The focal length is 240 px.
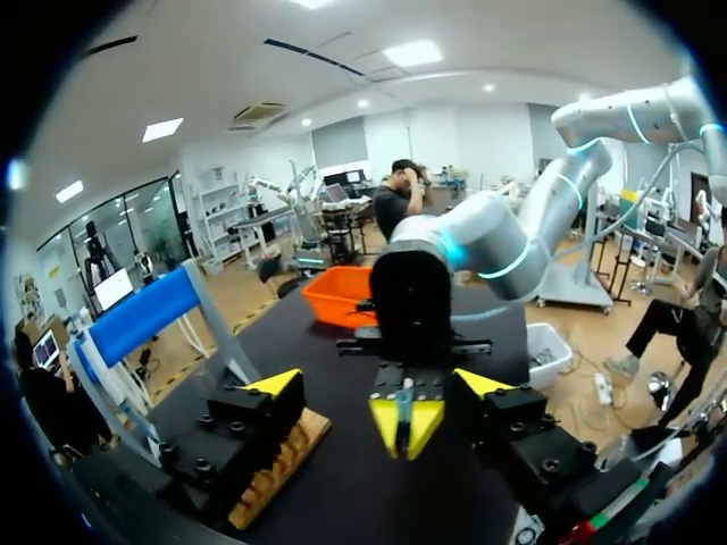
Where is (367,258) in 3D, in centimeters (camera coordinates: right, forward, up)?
(-10.1, 307.5, 33.2)

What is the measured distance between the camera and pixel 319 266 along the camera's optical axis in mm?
2781

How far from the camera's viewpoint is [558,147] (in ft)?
10.579

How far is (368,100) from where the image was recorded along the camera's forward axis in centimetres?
354.3

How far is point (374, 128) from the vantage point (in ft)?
15.461

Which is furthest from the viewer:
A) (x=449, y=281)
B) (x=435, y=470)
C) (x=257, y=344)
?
(x=257, y=344)

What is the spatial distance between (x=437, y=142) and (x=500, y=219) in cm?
509.7

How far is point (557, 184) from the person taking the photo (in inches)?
11.02

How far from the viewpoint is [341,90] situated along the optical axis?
298.7cm

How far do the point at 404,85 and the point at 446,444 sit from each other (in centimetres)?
431.6

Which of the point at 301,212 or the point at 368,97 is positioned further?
the point at 368,97

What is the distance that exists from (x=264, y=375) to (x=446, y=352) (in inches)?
15.92

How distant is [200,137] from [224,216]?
5.724ft

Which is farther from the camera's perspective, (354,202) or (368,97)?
(368,97)

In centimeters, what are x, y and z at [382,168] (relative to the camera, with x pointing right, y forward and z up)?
(15.7, 512.8, 267.4)

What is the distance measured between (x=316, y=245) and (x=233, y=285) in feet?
4.474

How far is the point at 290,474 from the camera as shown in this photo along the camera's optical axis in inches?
9.70

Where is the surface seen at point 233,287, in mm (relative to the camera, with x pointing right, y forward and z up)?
(-1945, 2905, -48)

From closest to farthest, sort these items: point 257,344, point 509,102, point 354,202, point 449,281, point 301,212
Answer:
1. point 449,281
2. point 257,344
3. point 354,202
4. point 301,212
5. point 509,102

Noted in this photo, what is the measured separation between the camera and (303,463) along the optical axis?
0.269 meters

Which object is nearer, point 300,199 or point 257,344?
point 257,344

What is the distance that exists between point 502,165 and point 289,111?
4.313 m

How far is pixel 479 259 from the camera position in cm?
30.1
